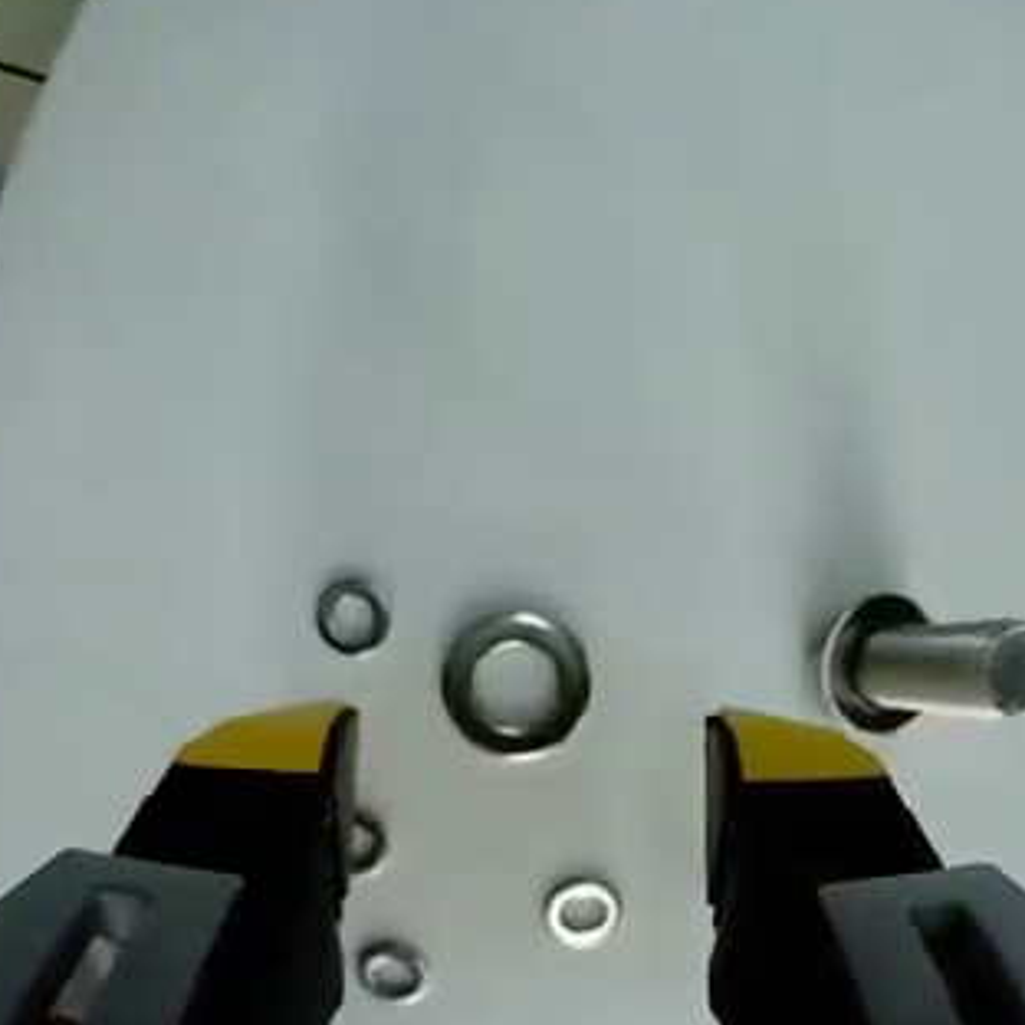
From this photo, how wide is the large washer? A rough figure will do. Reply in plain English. A gripper closing on the large washer needs an opening of about 35 millimeters.
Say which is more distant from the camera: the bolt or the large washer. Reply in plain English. Given the bolt and the large washer, the farther one from the lens is the large washer.
